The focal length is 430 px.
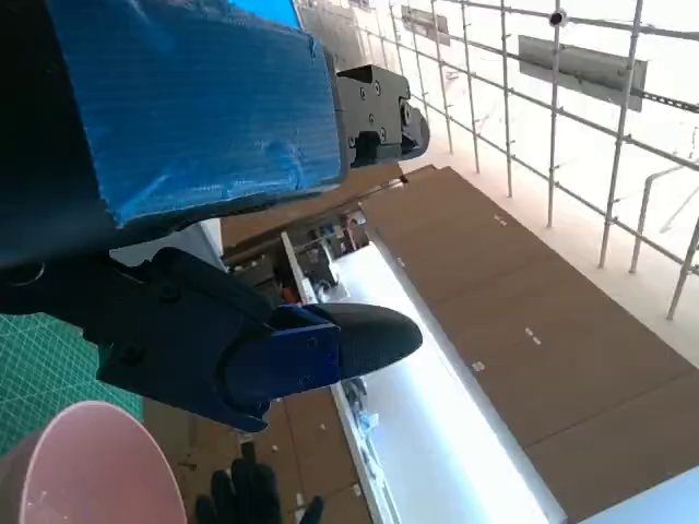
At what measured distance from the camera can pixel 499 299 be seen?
2550 mm

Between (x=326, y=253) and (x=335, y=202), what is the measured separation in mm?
901

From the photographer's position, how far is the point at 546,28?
3.052 m

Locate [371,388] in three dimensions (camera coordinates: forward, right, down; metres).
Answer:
(2.558, 0.141, 0.737)

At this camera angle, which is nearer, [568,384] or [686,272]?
[568,384]

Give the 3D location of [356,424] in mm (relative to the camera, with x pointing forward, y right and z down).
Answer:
(2328, 46, 868)

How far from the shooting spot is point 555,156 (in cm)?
339.8

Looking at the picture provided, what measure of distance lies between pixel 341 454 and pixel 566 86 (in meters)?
2.861

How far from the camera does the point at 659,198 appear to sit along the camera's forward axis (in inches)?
106.31

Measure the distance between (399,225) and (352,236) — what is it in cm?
78.6

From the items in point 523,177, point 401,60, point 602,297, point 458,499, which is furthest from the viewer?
point 401,60

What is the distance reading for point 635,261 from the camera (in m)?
2.876

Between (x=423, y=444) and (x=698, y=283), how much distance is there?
2043mm

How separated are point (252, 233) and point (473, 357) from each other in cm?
273.1

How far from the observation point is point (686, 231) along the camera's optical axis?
2.615 metres

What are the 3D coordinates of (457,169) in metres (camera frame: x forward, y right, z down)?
(4.414, 1.122, -0.979)

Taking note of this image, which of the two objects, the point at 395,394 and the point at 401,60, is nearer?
the point at 395,394

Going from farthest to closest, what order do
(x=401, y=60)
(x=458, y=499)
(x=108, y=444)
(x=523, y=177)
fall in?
(x=401, y=60), (x=523, y=177), (x=458, y=499), (x=108, y=444)

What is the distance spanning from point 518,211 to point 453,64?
163.6 centimetres

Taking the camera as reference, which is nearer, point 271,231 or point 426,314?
point 426,314

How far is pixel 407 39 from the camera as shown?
482.2 centimetres

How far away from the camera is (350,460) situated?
202.5 cm

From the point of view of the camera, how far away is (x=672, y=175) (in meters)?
2.578
